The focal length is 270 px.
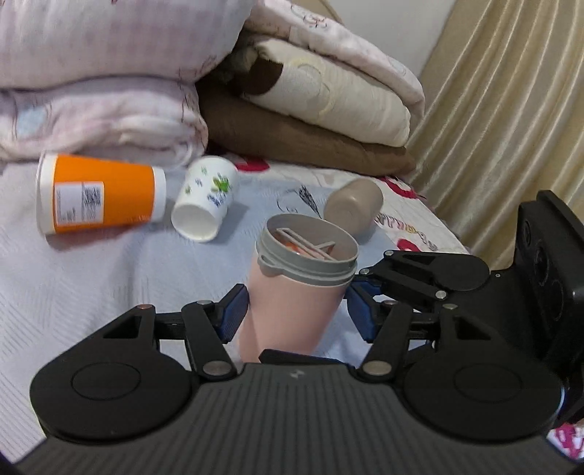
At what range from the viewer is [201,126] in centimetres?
37.7

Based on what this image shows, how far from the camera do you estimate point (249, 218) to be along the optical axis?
0.367 m

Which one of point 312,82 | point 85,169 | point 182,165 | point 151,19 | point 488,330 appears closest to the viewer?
point 488,330

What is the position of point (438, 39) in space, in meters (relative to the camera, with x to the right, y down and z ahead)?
(0.762, -0.977, 1.040)

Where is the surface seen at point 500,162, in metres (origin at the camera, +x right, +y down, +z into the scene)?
(0.816, -0.247, 0.834)

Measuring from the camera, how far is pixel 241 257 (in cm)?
30.4

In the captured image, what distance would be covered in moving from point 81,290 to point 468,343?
263 mm

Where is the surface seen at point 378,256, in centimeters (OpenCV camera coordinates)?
(13.5, 5.1, 42.2)

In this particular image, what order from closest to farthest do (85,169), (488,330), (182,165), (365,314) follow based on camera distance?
1. (488,330)
2. (365,314)
3. (85,169)
4. (182,165)

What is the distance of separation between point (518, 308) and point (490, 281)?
1.27 inches

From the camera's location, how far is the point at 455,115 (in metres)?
1.030

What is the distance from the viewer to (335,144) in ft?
2.104

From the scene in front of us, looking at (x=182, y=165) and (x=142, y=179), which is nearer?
(x=142, y=179)

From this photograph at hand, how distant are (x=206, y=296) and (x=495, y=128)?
121.1 centimetres

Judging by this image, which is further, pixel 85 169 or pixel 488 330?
pixel 85 169

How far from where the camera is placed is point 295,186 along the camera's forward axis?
1.592ft

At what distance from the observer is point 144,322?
7.9cm

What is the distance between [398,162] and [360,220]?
48.5cm

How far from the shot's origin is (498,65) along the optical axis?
78.0 centimetres

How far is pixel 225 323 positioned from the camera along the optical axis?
0.335 feet

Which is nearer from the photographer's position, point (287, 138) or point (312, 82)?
point (312, 82)

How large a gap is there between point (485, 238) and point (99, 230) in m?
1.107

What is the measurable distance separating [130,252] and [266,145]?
1.252 feet
